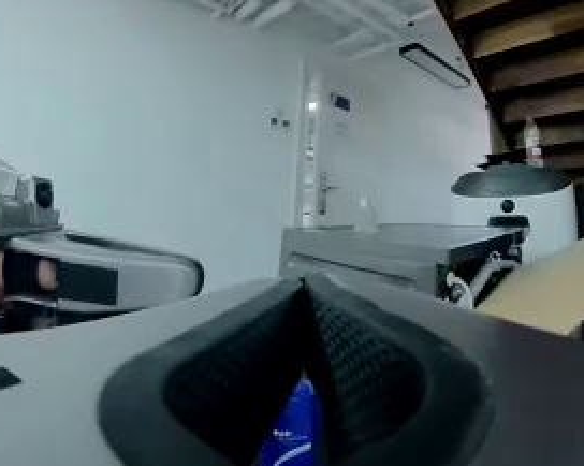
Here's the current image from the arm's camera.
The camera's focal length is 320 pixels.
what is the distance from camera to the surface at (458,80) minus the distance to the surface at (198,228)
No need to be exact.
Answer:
0.8 m.
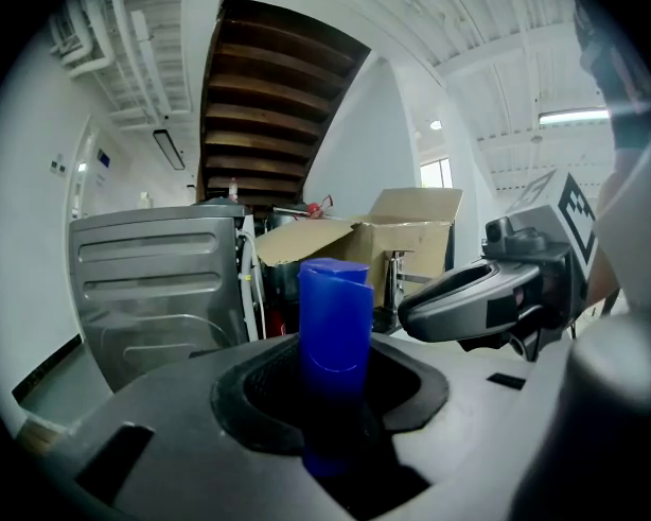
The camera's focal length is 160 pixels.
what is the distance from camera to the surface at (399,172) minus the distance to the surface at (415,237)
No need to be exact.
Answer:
0.5 m.
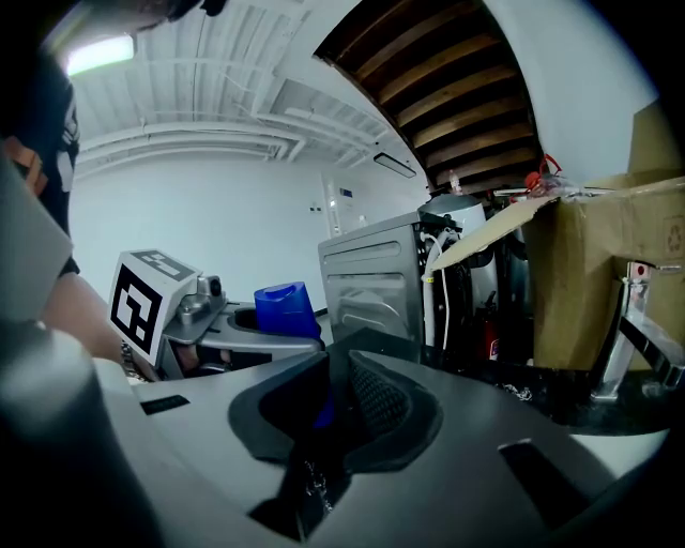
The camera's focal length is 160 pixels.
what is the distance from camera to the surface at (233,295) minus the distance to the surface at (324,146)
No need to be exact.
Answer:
-0.5 m.
